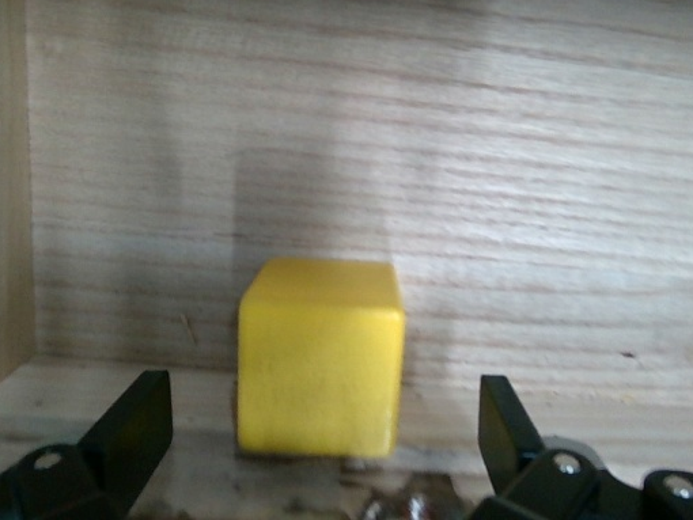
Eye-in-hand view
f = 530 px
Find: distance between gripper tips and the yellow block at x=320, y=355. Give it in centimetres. 1.6 cm in a straight line.
